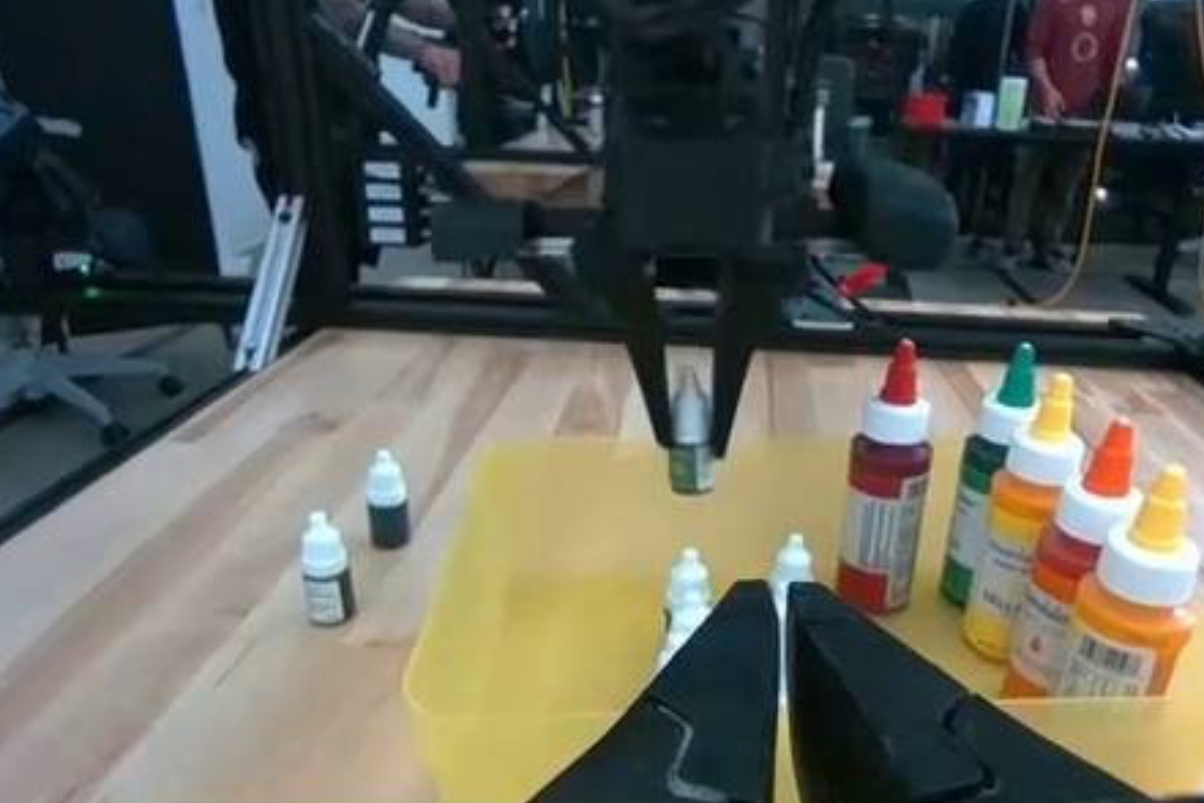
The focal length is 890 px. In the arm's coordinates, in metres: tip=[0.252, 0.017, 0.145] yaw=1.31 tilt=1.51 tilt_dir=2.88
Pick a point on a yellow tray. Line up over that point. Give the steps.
Yellow tray: pixel (498, 686)
Going straight down, the gripper lands: below the picture
Error right in the picture ≈ -0.093 m
Error up in the picture ≈ 0.190 m
Picture right, in the arm's axes = (cos(yaw), sin(yaw)) = (cos(1.31), sin(1.31)) = (0.258, 0.966)
Picture up, in the arm's axes = (-sin(yaw), cos(yaw)) = (-0.966, 0.258)
Move = error right * picture right + error up * picture up = -0.093 * (0.258, 0.966) + 0.190 * (-0.966, 0.258) = (-0.208, -0.041) m
Goal = tip + move = (0.252, 0.017) + (-0.208, -0.041) = (0.044, -0.024) m
Length of the move = sqrt((-0.208)^2 + (-0.041)^2) = 0.212 m
Lined up already (within 0.02 m)? 0.212 >= 0.02, so no
